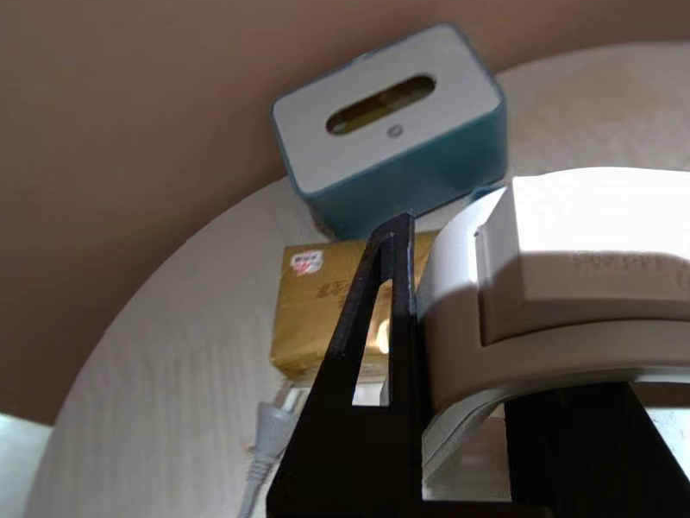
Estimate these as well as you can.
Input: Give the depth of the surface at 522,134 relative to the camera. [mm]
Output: 497 millimeters.
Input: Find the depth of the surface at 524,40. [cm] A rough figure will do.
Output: 52 centimeters.
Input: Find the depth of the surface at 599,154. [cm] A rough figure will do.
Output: 46 centimeters.
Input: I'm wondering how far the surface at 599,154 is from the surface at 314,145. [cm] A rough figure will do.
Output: 24 centimeters.
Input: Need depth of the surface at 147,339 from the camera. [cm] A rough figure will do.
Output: 54 centimeters.
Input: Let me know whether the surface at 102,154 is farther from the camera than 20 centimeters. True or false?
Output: True.
